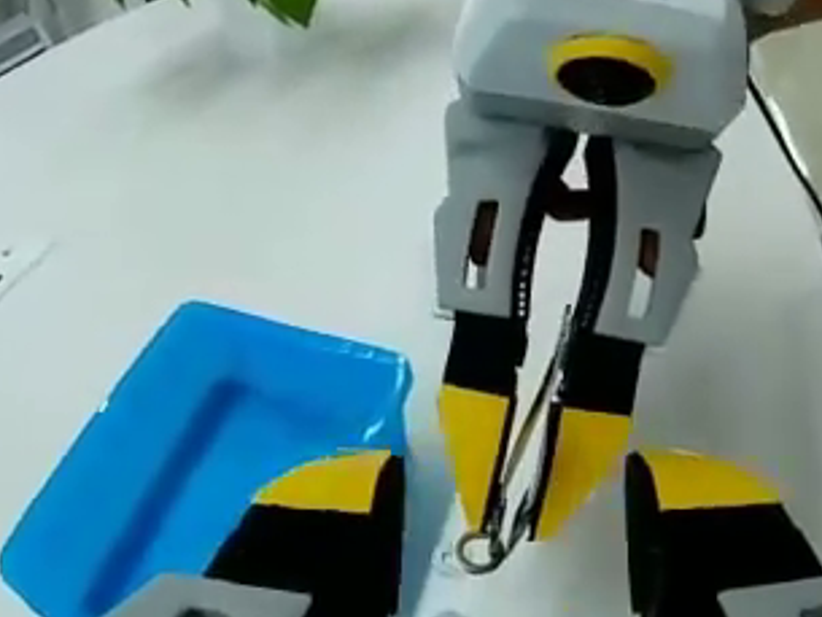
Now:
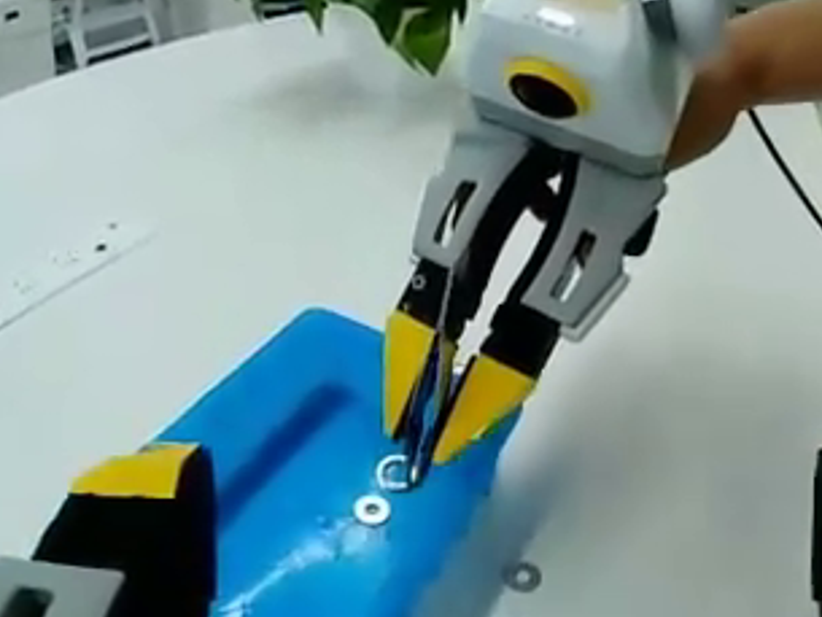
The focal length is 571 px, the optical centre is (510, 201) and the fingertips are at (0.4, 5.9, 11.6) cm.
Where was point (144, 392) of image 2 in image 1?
[53, 420]
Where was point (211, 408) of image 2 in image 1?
[103, 427]
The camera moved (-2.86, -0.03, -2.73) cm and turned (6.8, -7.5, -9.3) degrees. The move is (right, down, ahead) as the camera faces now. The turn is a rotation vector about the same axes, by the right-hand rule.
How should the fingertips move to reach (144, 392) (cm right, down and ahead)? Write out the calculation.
In image 1: (53, 420)
Lens distortion: too large to triangulate
Depth by eye ≈ 26.5 cm
Right of the camera ≈ -21.0 cm
Down from the camera ≈ 11.0 cm
From the fingertips = (right, down, depth) - fingertips = (-21.0, 11.0, 26.5) - (0.4, 5.9, 11.6) = (-21.4, 5.1, 14.9) cm
If I closed now, would that point be between the fingertips? no
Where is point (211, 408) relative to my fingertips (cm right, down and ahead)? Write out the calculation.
In image 1: (103, 427)
Lens distortion: too large to triangulate
Depth by eye ≈ 21.4 cm
Right of the camera ≈ -13.1 cm
Down from the camera ≈ 9.1 cm
From the fingertips = (right, down, depth) - fingertips = (-13.1, 9.1, 21.4) - (0.4, 5.9, 11.6) = (-13.5, 3.2, 9.8) cm
If I closed now, would that point be between the fingertips? no
